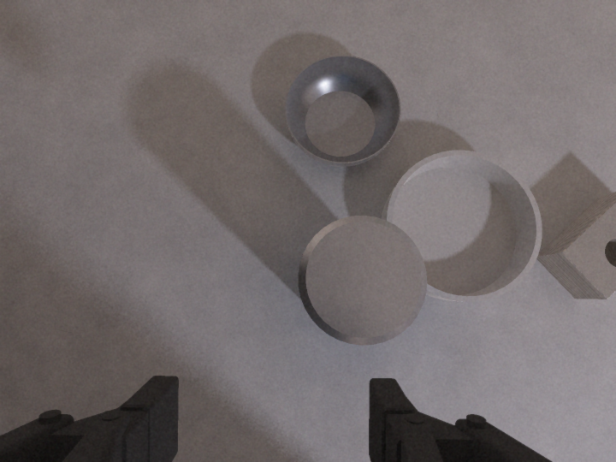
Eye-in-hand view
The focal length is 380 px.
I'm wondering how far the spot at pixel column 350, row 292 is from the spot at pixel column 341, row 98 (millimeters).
207

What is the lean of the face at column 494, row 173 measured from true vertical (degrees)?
1

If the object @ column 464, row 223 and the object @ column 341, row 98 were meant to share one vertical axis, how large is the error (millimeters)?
131

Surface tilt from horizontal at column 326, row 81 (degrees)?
46

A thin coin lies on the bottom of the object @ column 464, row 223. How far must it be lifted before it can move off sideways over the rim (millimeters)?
27

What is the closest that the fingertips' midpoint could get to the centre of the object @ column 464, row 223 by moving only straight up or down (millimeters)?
157

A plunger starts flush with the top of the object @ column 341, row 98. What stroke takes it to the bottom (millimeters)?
28

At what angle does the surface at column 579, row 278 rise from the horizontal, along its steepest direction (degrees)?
89

